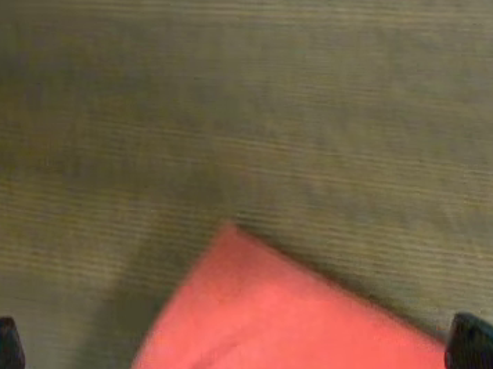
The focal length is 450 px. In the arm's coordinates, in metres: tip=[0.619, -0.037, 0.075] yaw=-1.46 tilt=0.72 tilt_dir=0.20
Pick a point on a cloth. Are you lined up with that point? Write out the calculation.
Cloth: at (272, 353)
Going straight down, the gripper lands at: (249, 323)
Error right in the picture ~ 0.008 m
Error up in the picture ~ -0.010 m
Picture right, in the arm's axes = (cos(yaw), sin(yaw)) = (cos(-1.46), sin(-1.46)) = (0.111, -0.994)
Picture up, in the arm's axes = (-sin(yaw), cos(yaw)) = (0.994, 0.111)
Move = error right * picture right + error up * picture up = 0.008 * (0.111, -0.994) + (-0.010) * (0.994, 0.111) = (-0.009, -0.009) m
Goal = tip + move = (0.619, -0.037) + (-0.009, -0.009) = (0.610, -0.046) m
Length of the move = sqrt((-0.009)**2 + (-0.009)**2) = 0.013 m
Lined up (within 0.02 m)? 0.013 < 0.02, so yes
